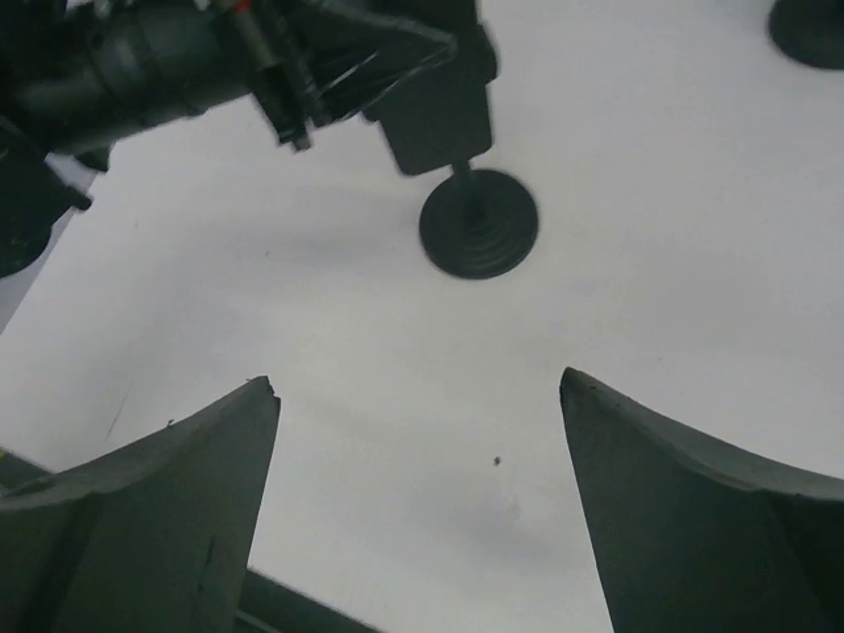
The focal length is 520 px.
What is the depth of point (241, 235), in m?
0.548
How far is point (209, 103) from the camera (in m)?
0.243
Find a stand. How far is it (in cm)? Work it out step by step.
Position in the image: (479, 223)
Opposite edges: (424, 206), (532, 242)
Size in the image = sqrt((532 - 424)^2 + (242 - 206)^2) = 114 px
Real size: about 10.9 cm
Distance = focal length * real size / size in the image = 520 * 10.9 / 114 = 49.7 cm
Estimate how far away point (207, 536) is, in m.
0.101
